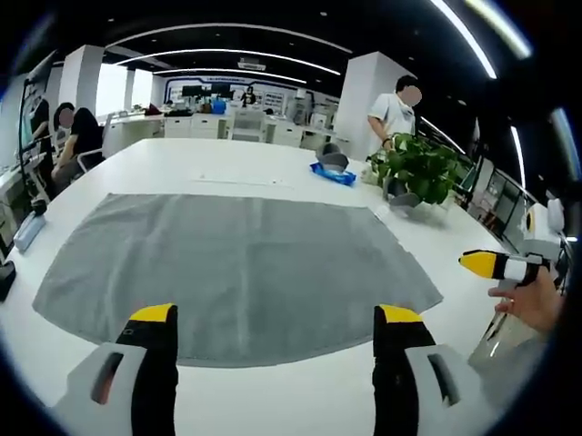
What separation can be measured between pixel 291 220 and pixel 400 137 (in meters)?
0.673

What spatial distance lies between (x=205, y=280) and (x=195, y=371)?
120mm

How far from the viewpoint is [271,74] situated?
487.2cm

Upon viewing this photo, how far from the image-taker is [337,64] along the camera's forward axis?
379.6 centimetres

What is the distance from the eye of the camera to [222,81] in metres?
4.714

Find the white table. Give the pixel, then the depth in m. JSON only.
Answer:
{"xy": [227, 163], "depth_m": 0.616}

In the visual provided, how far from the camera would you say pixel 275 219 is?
382 mm

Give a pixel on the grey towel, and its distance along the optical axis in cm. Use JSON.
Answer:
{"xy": [236, 263], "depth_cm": 26.1}

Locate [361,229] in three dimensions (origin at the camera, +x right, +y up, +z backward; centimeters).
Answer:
(17.8, -1.9, -41.8)

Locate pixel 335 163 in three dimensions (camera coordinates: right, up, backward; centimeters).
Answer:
(18.2, 20.6, -64.8)

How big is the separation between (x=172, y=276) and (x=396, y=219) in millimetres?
580

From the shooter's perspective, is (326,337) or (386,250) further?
(386,250)

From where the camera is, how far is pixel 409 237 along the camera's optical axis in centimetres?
44.0

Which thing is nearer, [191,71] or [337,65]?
[337,65]

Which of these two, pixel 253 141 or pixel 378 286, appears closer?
pixel 378 286

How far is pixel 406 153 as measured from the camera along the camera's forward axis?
576 mm

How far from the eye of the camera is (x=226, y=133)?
2495mm

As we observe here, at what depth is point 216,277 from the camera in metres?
0.234

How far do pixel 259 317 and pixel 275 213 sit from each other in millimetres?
236
